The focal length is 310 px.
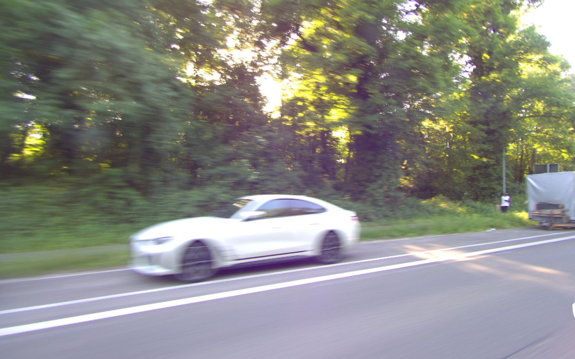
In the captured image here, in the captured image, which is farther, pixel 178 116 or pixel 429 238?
pixel 178 116

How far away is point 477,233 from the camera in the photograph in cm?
1089

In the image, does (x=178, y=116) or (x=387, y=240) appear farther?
(x=178, y=116)

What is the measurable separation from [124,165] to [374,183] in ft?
40.1

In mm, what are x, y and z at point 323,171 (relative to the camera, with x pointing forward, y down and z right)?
(22537, -584, 2689)

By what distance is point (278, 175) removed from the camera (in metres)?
14.8

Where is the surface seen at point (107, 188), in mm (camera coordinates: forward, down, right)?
(10774, 309, -6288)

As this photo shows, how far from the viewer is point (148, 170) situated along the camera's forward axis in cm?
1232

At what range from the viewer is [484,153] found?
75.9 feet

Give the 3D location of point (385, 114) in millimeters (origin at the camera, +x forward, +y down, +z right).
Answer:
(14858, -3055, 4799)

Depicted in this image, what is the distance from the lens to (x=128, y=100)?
933 centimetres

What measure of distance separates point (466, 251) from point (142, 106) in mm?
10358

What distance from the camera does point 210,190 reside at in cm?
1186

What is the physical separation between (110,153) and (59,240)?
468 centimetres

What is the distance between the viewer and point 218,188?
12.0 m

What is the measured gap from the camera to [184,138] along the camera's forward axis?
13.9 metres

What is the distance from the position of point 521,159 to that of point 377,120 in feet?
120

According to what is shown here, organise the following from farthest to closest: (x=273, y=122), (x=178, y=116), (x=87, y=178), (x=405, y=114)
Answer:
1. (x=273, y=122)
2. (x=405, y=114)
3. (x=178, y=116)
4. (x=87, y=178)

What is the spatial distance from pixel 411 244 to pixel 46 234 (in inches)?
420

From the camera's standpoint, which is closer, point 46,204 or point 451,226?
point 46,204

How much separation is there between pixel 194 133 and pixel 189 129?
40.4 inches

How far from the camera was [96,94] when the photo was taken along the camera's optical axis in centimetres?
967

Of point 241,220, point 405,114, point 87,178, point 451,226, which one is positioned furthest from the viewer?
point 405,114
